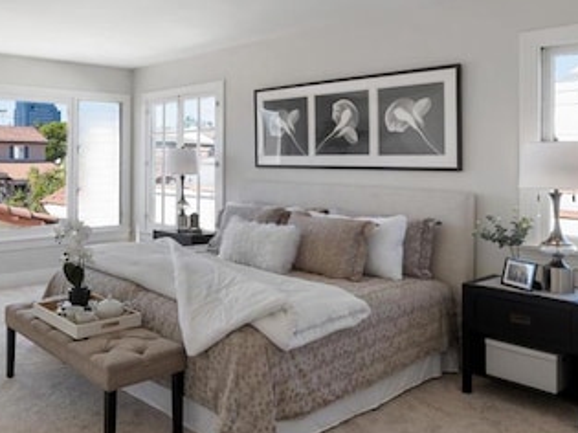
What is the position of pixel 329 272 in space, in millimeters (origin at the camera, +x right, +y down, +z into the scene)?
(231, 353, 3841)

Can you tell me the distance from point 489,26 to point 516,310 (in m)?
1.80

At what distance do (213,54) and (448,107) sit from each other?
2467 mm

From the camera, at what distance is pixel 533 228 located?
12.7 ft

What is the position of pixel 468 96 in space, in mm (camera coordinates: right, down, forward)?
(1144, -798, 4101)

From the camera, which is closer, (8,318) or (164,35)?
(8,318)

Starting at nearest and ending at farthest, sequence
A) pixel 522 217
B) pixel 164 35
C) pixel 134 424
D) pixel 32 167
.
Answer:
pixel 134 424, pixel 522 217, pixel 164 35, pixel 32 167

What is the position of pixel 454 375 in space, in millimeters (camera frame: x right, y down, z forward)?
(991, 987, 3944)

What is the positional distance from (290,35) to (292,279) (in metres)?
2.41

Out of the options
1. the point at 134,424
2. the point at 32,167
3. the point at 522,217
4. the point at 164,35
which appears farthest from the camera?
the point at 32,167

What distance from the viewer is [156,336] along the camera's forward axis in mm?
2920

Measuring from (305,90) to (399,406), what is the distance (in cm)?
261

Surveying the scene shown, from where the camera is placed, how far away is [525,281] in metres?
3.51

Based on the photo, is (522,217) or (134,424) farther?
(522,217)

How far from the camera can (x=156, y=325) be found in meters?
3.03

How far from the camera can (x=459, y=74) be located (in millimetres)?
4118

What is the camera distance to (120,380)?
2507mm

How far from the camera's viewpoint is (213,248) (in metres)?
4.71

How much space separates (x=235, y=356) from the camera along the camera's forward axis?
103 inches

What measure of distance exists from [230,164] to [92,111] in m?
1.92

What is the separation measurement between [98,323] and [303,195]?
240 centimetres

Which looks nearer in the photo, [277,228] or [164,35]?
[277,228]

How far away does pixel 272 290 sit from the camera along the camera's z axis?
2825mm
